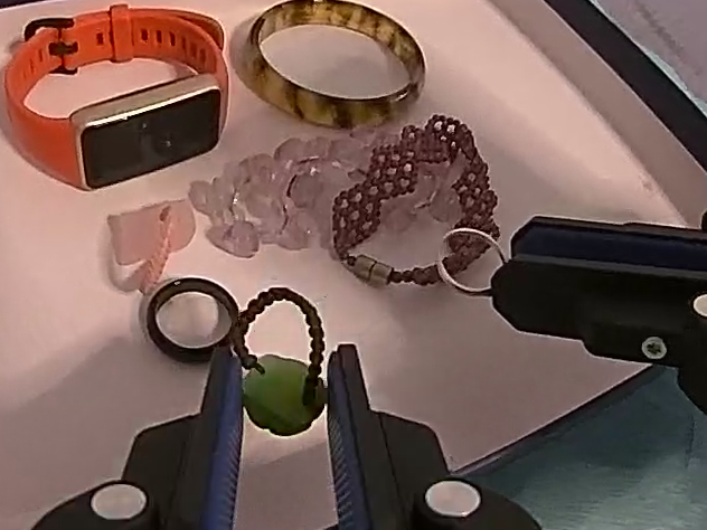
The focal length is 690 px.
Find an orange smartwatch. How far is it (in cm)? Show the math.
Position in the image: (126, 136)
Endpoints: (8, 114), (226, 74)
Apparent span = √((226 - 8)² + (114 - 74)²) = 222 px
True span ≈ 6.1 cm
Depth = focal length · true span / apparent span = 690 · 6.1 / 222 = 19.0 cm
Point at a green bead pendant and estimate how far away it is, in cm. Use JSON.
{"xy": [275, 404], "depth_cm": 12.8}
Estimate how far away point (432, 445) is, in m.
0.092
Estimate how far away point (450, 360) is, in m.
0.165
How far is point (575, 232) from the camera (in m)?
0.138
